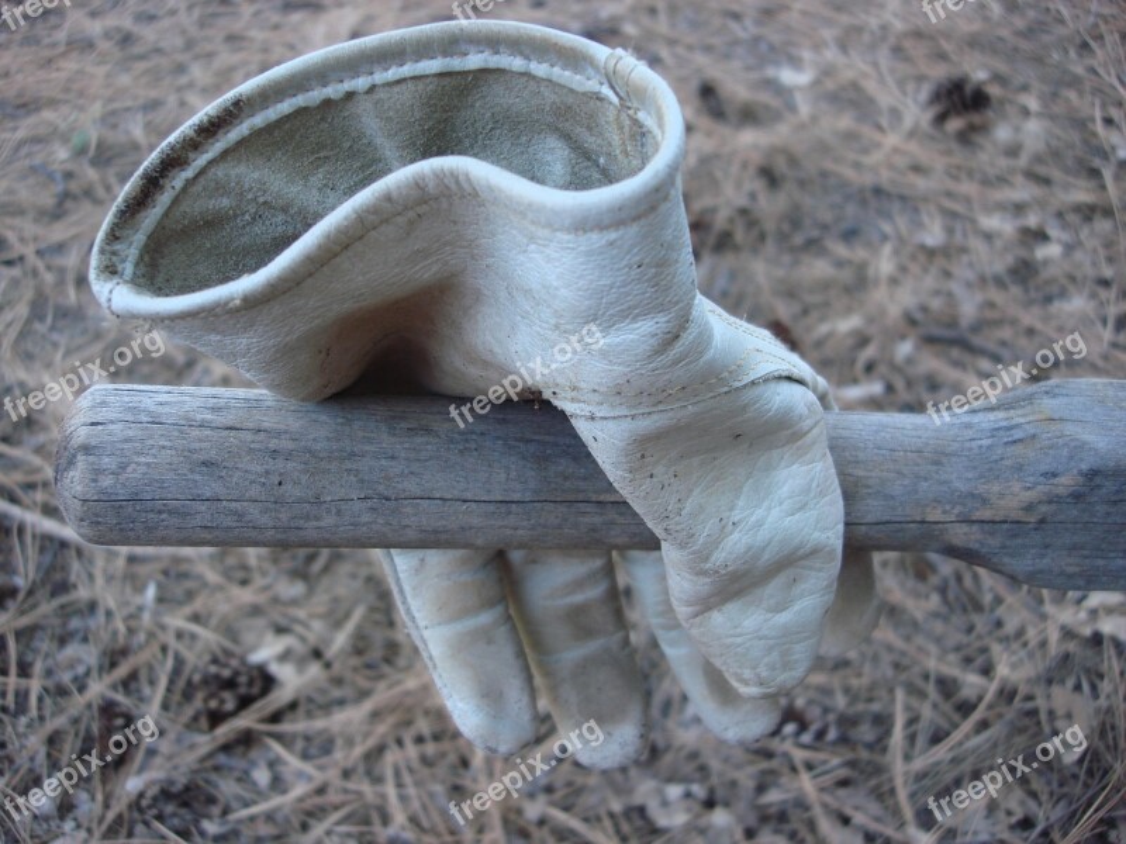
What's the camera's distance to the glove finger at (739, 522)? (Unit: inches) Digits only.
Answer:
12.9
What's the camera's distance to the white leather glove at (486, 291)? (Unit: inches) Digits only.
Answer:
12.0
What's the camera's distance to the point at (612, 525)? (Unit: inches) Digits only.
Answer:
13.7
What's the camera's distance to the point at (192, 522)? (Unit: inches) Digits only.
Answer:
13.1
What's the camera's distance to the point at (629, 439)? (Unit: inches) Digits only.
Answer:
11.9
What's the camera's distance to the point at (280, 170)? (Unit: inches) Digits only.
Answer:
12.5
